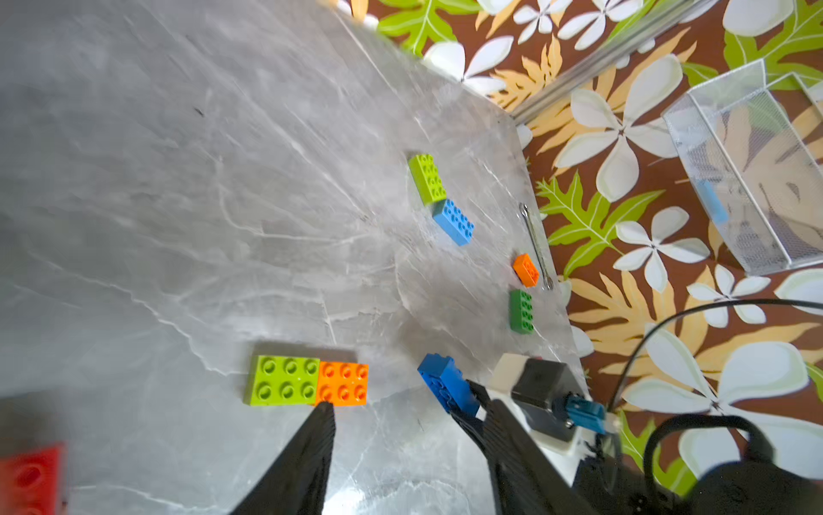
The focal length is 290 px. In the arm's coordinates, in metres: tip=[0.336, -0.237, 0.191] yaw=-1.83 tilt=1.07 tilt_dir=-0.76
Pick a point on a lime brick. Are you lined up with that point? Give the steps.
Lime brick: at (281, 378)
Spot straight below the gripper: (261, 402)
Error right in the image: about 0.010 m
Error up in the image: about 0.015 m
Image right, in the arm's axes = (cos(yaw), sin(yaw)) = (cos(-1.83), sin(-1.83)) = (-0.256, -0.967)
Image up, in the arm's axes = (-sin(yaw), cos(yaw)) = (0.967, -0.256)
Move = error right * image right + error up * image up = 0.010 * (-0.256, -0.967) + 0.015 * (0.967, -0.256) = (0.012, -0.014) m
New position = tip + move = (0.336, -0.237) + (0.012, -0.014) = (0.348, -0.251) m
Distance to move = sqrt(0.012^2 + (-0.014)^2) = 0.018 m
Lined up (within 0.02 m)? 0.018 < 0.02, so yes
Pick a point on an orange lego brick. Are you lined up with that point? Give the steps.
Orange lego brick: at (344, 378)
Spot straight below the gripper: (261, 402)
Error right in the image: about 0.063 m
Error up in the image: about 0.017 m
Image right, in the arm's axes = (cos(yaw), sin(yaw)) = (cos(-1.83), sin(-1.83)) = (-0.256, -0.967)
Image up, in the arm's axes = (-sin(yaw), cos(yaw)) = (0.967, -0.256)
Move = error right * image right + error up * image up = 0.063 * (-0.256, -0.967) + 0.017 * (0.967, -0.256) = (0.000, -0.065) m
New position = tip + move = (0.336, -0.237) + (0.000, -0.065) = (0.336, -0.302) m
Distance to move = sqrt(0.000^2 + (-0.065)^2) = 0.065 m
Lined up (within 0.02 m)? 0.065 >= 0.02, so no
